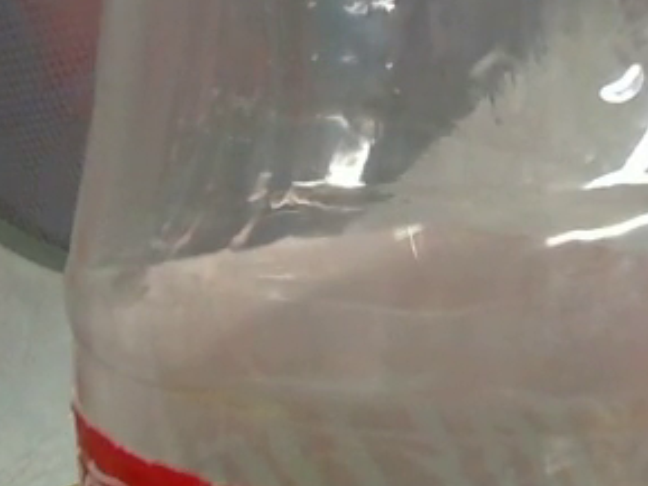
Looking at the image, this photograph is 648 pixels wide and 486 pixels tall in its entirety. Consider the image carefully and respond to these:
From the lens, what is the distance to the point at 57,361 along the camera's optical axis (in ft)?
1.058

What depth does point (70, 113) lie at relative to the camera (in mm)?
253

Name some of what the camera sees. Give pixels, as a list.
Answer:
- bottle (415, 198)

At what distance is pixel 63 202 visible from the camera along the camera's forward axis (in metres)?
0.294

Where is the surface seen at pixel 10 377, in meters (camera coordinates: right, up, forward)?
(-0.106, -0.045, 0.314)

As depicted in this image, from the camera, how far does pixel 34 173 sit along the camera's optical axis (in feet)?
0.935

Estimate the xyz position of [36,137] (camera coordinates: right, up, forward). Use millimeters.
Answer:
(-85, 32, 270)

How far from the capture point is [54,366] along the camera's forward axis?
12.66 inches

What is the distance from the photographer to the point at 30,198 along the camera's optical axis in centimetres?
29.7

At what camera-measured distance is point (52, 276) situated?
0.336 m

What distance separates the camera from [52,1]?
0.225m
